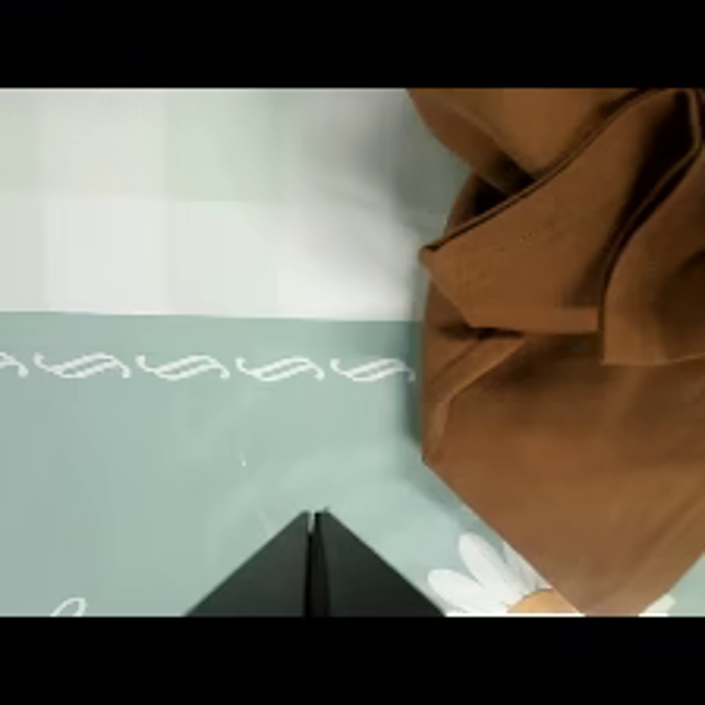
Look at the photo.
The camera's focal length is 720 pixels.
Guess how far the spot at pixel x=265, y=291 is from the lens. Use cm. about 28.4 cm
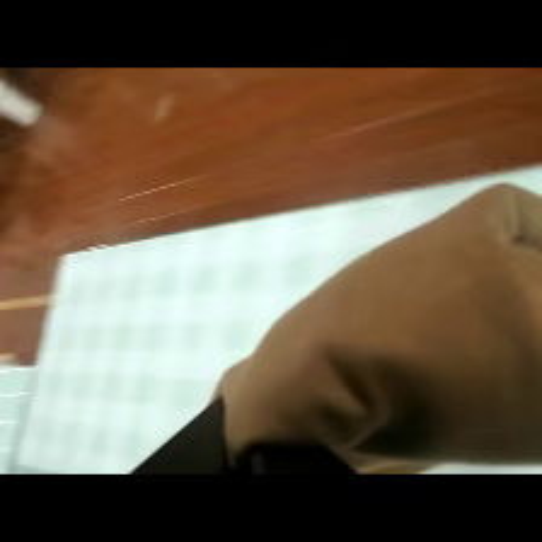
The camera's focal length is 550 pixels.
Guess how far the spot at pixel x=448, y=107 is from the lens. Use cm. about 59.6 cm
